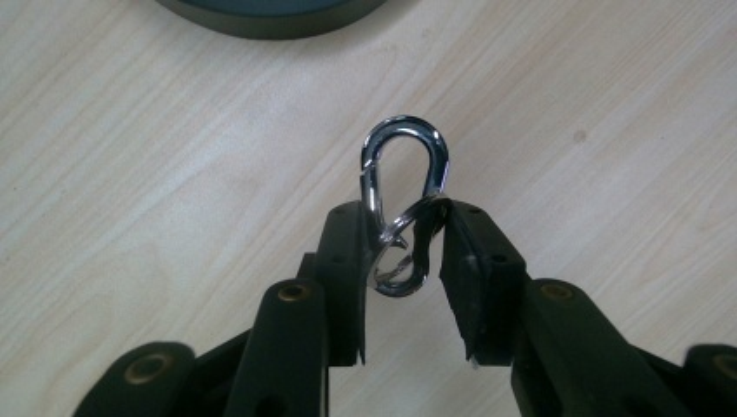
- Teleop here, how wide is the shiny metal carabiner clip so I can set the jaws?
- 2.1 cm
- Let me know the length of the shiny metal carabiner clip.
- 5.1 cm
